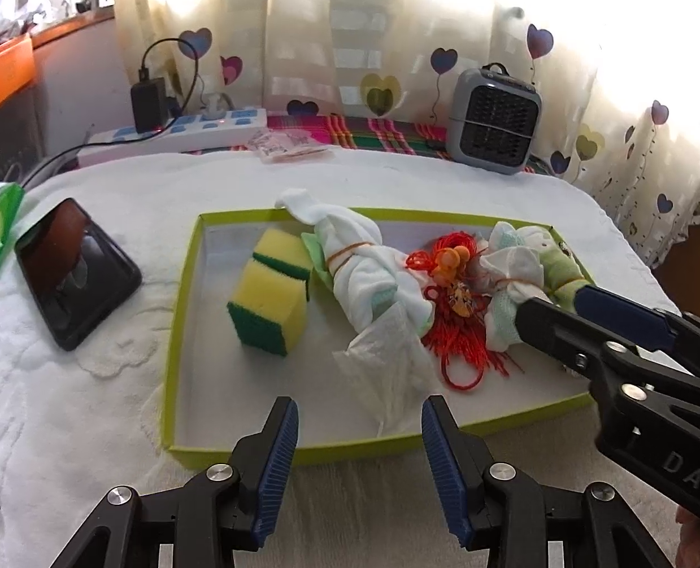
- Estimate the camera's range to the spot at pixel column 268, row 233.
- 19.9 centimeters.
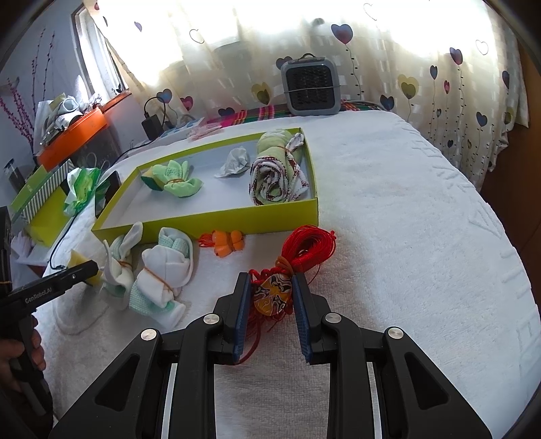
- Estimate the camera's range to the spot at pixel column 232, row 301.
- 8.7 centimeters.
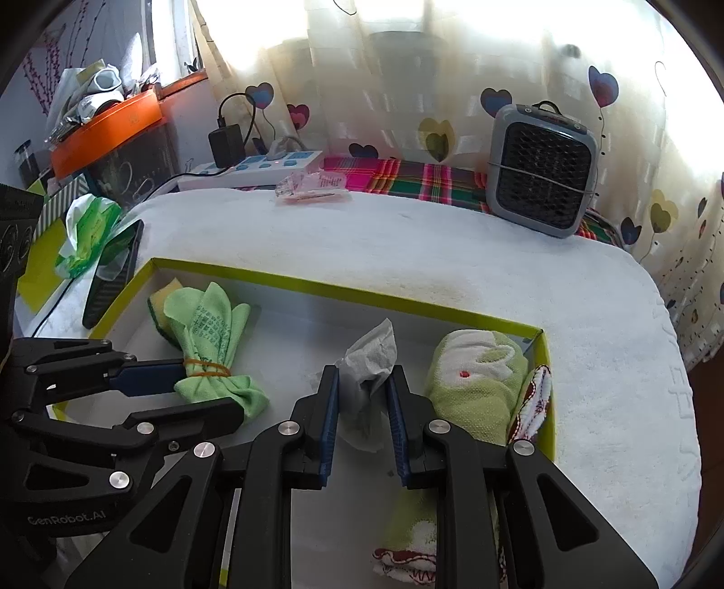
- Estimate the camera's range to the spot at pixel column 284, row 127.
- 37.2 centimeters.
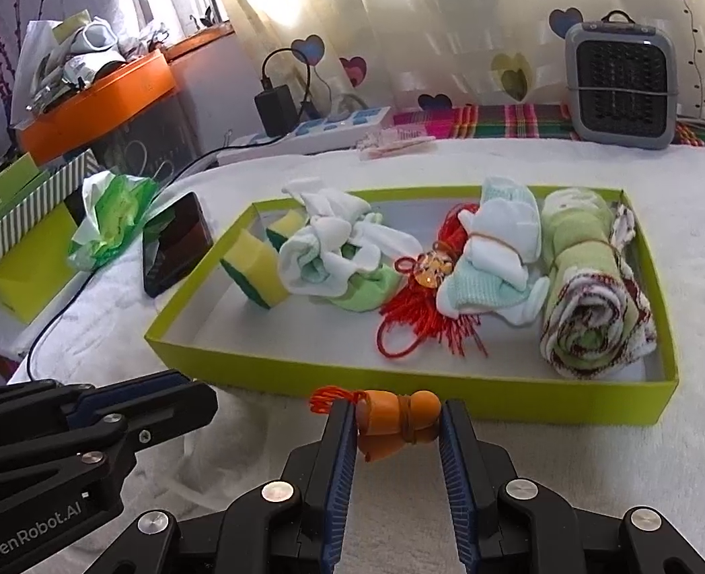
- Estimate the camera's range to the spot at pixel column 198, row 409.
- 15.2 centimeters.
